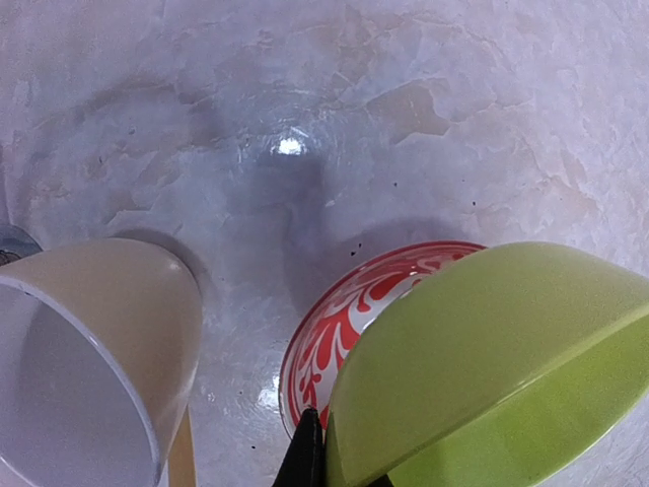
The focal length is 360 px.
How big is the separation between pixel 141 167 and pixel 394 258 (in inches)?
5.03

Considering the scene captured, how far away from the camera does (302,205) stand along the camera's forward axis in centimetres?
16.8

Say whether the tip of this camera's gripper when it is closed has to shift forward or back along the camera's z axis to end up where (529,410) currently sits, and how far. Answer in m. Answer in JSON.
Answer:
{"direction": "forward", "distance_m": 0.023}

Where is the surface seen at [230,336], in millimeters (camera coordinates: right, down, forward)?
(-49, 48, 177)

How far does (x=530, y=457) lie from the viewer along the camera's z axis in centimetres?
10.7

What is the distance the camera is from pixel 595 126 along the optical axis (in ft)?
0.573

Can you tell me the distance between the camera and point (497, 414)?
127 mm

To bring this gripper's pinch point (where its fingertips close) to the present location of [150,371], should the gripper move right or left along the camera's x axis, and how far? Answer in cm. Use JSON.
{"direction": "left", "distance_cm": 4.6}

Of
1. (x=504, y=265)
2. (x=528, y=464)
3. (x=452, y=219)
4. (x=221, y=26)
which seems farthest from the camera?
(x=452, y=219)

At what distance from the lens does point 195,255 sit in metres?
0.167

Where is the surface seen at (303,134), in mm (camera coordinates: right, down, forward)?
(-10, -51, 161)

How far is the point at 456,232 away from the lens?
0.178 meters

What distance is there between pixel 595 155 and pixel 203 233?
23.7 centimetres

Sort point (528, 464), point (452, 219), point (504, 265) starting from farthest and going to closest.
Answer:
point (452, 219) > point (528, 464) > point (504, 265)

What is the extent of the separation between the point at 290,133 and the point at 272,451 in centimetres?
18.4

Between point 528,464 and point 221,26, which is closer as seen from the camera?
point 528,464

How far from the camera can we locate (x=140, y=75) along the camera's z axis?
0.147 metres

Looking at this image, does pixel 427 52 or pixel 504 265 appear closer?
pixel 504 265

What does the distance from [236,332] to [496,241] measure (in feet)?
0.482

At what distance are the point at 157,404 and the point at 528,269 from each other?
92mm

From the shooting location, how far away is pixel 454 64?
16.1 cm

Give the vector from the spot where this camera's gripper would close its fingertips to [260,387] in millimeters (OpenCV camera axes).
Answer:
(-37, 28, 90)

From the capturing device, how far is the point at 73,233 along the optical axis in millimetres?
157

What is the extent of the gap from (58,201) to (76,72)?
6.9 cm

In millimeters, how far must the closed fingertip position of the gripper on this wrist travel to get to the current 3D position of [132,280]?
73

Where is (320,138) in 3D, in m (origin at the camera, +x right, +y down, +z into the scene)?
(-0.002, -0.049, 0.162)

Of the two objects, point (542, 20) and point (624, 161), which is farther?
point (624, 161)
